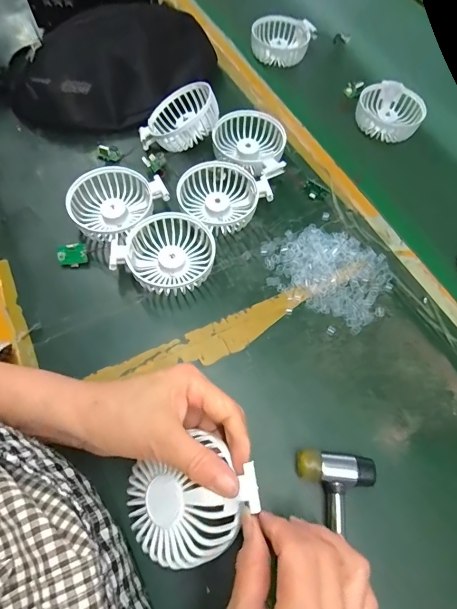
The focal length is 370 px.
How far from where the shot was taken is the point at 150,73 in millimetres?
470

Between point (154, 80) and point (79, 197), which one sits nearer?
point (79, 197)

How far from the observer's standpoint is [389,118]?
512mm

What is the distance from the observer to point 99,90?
47.2 cm

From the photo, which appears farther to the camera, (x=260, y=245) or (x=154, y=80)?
(x=154, y=80)

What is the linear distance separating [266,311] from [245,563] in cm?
21.9

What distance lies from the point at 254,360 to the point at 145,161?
0.280 m

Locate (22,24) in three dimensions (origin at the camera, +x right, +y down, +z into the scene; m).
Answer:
(-0.356, -0.484, 0.634)

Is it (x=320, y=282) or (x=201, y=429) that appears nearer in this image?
(x=201, y=429)

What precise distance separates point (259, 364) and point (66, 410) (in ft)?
0.580

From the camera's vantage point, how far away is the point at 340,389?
0.346 metres

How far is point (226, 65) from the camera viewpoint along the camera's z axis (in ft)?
1.823

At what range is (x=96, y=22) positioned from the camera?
0.440m

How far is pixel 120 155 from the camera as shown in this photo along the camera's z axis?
0.470 metres

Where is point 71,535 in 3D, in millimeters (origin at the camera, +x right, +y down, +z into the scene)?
(-80, 117, 186)

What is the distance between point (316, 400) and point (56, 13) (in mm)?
676

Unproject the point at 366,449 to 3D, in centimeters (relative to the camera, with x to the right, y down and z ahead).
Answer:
(12.2, 12.8, 32.5)

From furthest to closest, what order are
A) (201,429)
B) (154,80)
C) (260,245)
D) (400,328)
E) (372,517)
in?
(154,80) → (260,245) → (400,328) → (372,517) → (201,429)

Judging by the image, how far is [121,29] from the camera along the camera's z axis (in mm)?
442

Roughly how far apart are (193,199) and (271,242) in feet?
0.353

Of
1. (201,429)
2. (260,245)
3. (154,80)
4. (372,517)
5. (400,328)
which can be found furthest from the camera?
(154,80)

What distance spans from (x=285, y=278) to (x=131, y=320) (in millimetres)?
167

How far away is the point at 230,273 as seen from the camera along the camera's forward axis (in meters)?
0.398
